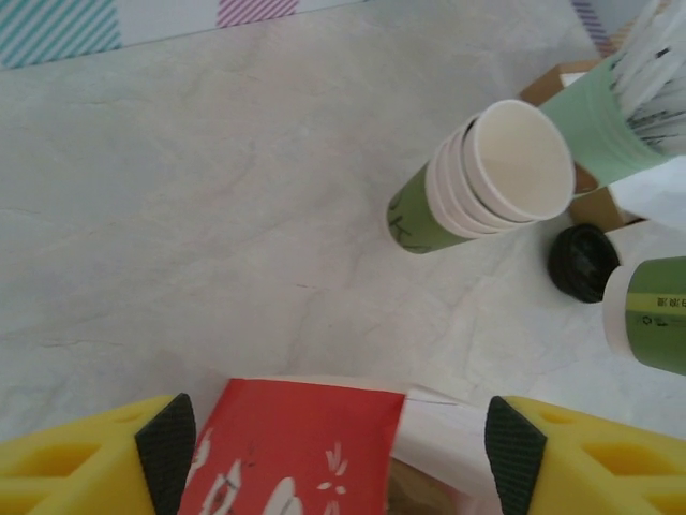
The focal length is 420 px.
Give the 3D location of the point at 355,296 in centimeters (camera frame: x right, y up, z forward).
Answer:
(1.7, -3.5, 38.8)

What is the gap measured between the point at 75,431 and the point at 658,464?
0.096m

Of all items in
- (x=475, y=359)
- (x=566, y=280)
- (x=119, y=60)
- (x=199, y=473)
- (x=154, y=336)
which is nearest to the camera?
(x=199, y=473)

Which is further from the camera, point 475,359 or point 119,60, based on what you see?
point 475,359

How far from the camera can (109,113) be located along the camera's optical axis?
344 millimetres

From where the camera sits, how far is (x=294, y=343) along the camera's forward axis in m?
0.357

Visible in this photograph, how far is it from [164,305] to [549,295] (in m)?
0.404

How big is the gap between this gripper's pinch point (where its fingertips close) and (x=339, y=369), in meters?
0.280

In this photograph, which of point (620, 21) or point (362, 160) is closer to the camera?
point (362, 160)

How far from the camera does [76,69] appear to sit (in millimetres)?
342

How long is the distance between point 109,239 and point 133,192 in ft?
0.140

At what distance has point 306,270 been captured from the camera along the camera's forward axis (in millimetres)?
376

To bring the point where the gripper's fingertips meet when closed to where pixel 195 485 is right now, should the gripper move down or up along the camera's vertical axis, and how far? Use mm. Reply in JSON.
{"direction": "down", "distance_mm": 91}

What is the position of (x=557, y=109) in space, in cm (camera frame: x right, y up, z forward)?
(20.8, 14.0, 39.2)

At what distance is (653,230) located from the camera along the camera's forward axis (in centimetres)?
57.8

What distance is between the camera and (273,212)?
37.8 centimetres

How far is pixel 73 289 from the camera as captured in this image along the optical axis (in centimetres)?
30.6

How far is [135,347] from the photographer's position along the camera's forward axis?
1.024 ft

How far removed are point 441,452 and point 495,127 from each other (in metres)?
0.280

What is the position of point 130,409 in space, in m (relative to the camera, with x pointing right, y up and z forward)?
(-0.041, -0.030, 0.082)

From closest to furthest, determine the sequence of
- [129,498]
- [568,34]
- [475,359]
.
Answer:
[129,498] < [475,359] < [568,34]

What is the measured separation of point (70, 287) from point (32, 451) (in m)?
0.279

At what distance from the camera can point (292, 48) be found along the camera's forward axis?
1.395ft

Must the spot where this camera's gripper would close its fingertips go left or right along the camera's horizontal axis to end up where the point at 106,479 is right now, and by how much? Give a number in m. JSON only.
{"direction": "left", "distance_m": 0.035}

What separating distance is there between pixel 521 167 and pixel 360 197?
0.491 ft

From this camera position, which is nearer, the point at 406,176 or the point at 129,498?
the point at 129,498

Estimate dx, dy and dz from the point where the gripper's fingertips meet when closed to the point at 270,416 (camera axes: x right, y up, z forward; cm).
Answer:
(-3.0, -3.5, 9.4)
